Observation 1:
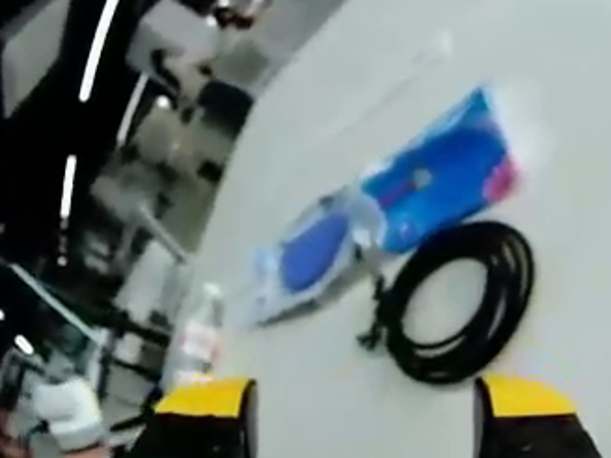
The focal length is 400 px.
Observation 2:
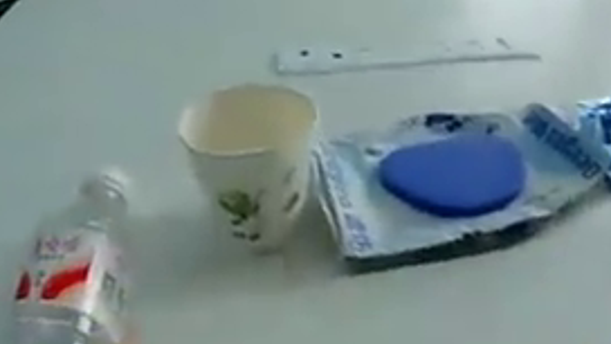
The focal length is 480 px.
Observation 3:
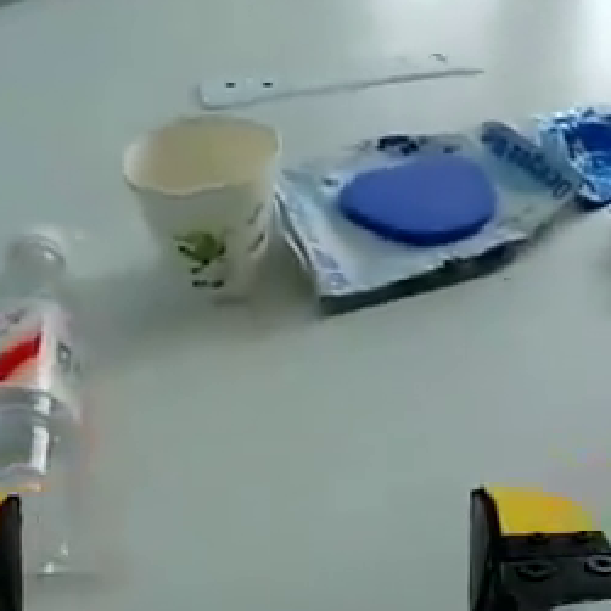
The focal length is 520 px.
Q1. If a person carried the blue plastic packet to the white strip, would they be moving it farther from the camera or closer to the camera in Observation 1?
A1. farther

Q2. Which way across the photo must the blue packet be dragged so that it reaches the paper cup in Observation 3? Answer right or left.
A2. left

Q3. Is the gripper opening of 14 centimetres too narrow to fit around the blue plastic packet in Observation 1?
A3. no

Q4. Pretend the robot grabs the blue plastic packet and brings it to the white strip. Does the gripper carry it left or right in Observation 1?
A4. left

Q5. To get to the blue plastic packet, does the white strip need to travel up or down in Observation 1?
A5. down

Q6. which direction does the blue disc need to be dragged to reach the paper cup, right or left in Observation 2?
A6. left

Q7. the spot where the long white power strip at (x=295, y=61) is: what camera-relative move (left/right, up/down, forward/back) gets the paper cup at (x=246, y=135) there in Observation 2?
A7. right: 0.1 centimetres; up: 8.5 centimetres; forward: 18.1 centimetres

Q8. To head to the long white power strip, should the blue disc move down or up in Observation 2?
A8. up

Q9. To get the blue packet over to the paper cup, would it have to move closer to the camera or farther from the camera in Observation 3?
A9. closer

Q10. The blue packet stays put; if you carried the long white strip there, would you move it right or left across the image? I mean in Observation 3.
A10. right

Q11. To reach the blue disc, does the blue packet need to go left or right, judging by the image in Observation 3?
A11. left

